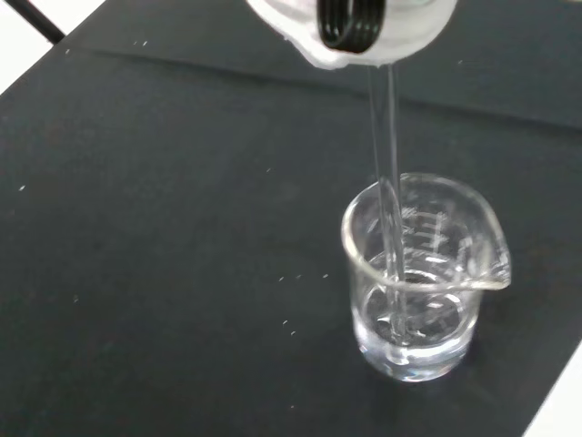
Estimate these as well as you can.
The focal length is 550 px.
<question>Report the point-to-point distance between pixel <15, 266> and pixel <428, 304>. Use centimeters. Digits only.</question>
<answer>28.9</answer>
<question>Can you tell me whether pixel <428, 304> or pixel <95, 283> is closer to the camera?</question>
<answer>pixel <428, 304></answer>
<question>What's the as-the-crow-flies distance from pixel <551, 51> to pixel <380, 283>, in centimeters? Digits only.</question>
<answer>33.5</answer>
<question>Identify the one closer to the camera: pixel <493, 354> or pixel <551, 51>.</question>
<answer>pixel <493, 354></answer>
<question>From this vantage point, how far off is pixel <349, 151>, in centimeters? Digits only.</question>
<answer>41.9</answer>
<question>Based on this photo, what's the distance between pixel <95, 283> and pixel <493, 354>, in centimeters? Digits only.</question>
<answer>25.0</answer>
